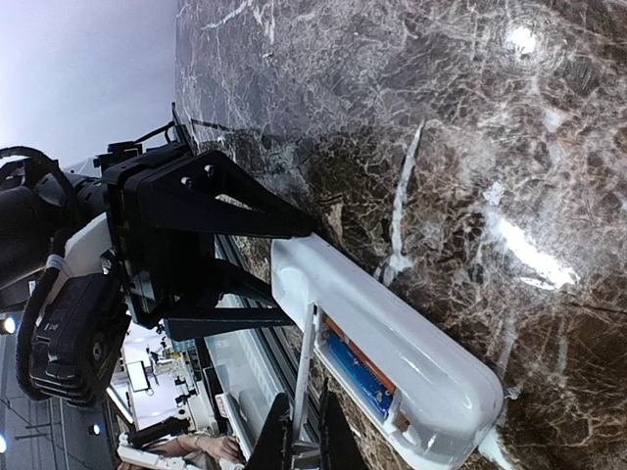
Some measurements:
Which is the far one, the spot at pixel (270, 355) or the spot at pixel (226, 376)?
the spot at pixel (226, 376)
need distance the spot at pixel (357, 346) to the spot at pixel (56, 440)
approximately 481.4 cm
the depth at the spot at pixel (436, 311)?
approximately 10.0 cm
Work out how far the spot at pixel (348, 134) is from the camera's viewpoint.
approximately 12.6 cm
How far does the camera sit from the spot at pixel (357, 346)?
approximately 11.1 cm
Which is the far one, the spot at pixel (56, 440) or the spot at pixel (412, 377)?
the spot at pixel (56, 440)
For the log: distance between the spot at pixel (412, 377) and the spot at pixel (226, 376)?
approximately 54.2 cm
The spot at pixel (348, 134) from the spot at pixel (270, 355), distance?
approximately 21.4 cm
